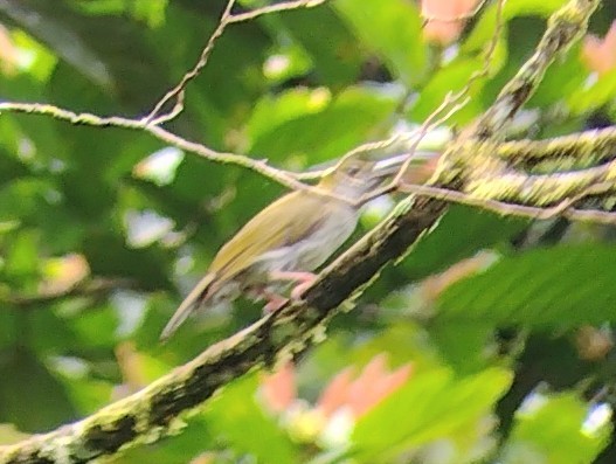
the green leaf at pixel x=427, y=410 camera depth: 72.5 centimeters
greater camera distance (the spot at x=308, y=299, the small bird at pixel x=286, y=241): the small bird at pixel x=286, y=241
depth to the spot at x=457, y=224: 74.2 centimeters
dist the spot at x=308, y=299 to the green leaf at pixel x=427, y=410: 14.2 centimeters
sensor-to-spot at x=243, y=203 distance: 78.8 centimeters
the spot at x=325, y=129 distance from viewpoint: 78.6 centimeters
